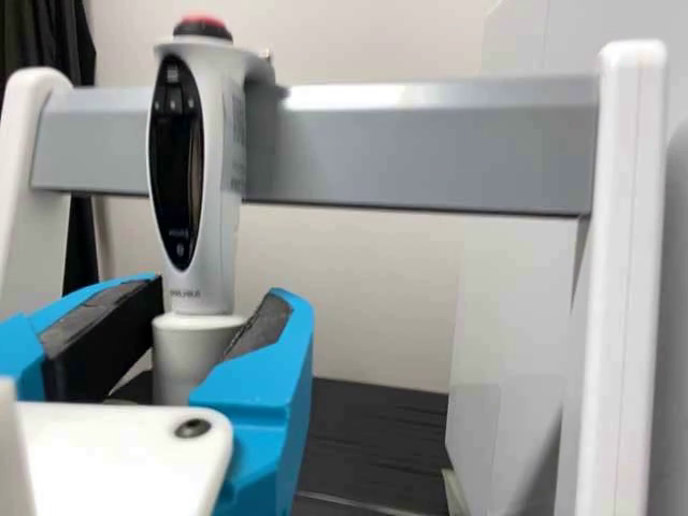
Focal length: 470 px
I want the depth gap: how far behind pixel (616, 72) is pixel (423, 472)? A rough figure will do. approximately 37 cm
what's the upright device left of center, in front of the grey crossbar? It's a white electronic pipette with a dark display panel.
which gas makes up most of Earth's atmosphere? Nitrogen
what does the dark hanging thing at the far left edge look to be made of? It looks like dark fabric.
Please report the distance between the lens and the stand seen at (430, 144). A rough figure will do. approximately 18 cm
How far is pixel (403, 278) from where the picture was taken? A rough figure will do. approximately 85 cm
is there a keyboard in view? No, none in view.
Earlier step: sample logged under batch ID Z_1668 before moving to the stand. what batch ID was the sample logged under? The sample was logged under batch ID Z_1668.
From the camera, how far is the pipette seen at (199, 162)? A rough figure will do. approximately 14 cm
